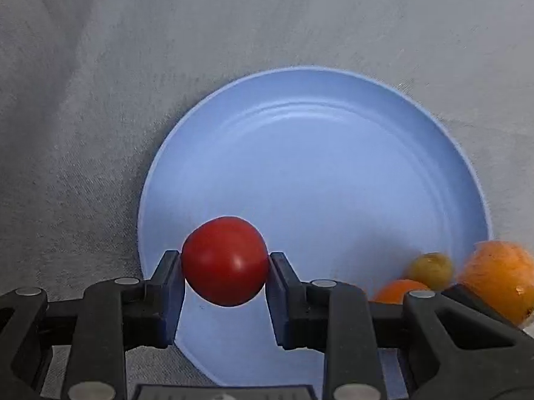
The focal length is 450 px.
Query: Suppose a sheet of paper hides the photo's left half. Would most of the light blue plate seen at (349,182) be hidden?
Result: No.
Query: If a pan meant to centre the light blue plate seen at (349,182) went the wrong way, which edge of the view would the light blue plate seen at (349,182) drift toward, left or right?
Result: Right.
